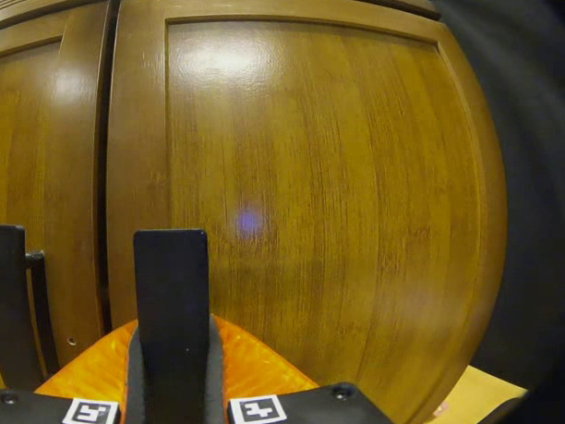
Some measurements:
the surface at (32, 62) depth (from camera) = 0.12 meters
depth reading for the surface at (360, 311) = 0.17 meters
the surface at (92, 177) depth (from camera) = 0.14 meters
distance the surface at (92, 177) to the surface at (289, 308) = 0.14 meters
